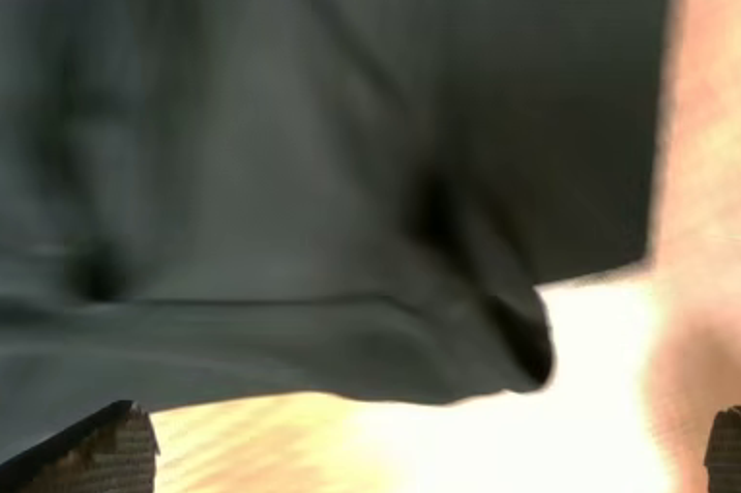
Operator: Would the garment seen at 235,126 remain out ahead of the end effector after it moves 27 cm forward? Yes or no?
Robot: no
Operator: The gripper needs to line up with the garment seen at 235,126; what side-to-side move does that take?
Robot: 2.6 in left
